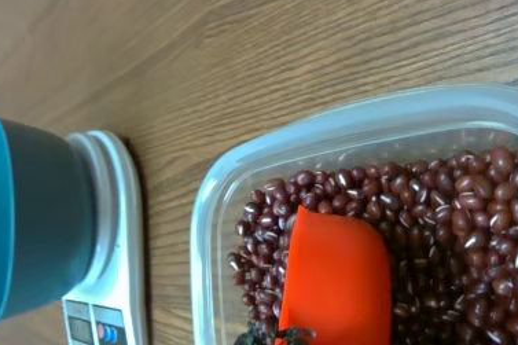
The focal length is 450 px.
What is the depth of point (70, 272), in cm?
35.0
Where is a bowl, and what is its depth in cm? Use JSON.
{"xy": [412, 125], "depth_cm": 12.7}
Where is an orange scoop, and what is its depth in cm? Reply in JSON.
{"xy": [335, 294], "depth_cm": 12.0}
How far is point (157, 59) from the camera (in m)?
0.38
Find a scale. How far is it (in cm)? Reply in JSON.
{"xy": [103, 305], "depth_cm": 39.0}
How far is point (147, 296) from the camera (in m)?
0.38
